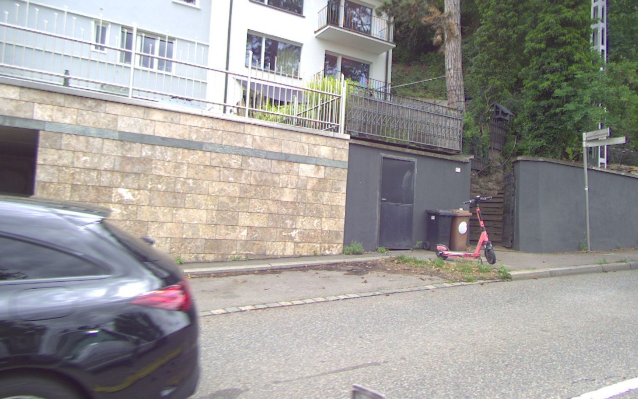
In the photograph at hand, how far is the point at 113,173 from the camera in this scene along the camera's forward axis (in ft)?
22.6

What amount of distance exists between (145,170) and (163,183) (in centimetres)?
36

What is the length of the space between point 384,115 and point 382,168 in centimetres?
118

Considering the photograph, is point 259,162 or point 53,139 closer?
point 53,139

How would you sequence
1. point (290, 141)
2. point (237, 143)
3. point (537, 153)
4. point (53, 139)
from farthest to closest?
point (537, 153) > point (290, 141) > point (237, 143) > point (53, 139)

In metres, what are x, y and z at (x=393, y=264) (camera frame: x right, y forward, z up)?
(1.38, 8.17, -1.16)

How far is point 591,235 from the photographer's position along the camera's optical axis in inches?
460

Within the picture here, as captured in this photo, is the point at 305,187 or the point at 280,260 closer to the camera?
the point at 280,260

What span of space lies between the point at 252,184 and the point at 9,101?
13.4 feet

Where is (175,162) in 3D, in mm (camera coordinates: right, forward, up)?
(-2523, 7402, 614)

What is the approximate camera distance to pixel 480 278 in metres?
7.39

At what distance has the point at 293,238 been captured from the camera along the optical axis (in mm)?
8552

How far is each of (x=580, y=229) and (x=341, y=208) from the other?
21.0 feet

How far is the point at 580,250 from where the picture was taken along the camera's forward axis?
1074 cm

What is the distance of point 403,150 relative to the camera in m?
10.1

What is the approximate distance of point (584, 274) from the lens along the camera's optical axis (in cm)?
825

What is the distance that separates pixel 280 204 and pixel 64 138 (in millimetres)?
3898

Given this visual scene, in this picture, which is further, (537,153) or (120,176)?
(537,153)

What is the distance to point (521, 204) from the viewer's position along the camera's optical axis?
10751mm

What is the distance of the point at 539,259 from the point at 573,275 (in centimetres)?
95

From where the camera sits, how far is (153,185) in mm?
7216

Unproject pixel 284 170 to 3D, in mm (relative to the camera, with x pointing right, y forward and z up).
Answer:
(-693, 8429, 552)

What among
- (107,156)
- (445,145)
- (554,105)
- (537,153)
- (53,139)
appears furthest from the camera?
(537,153)
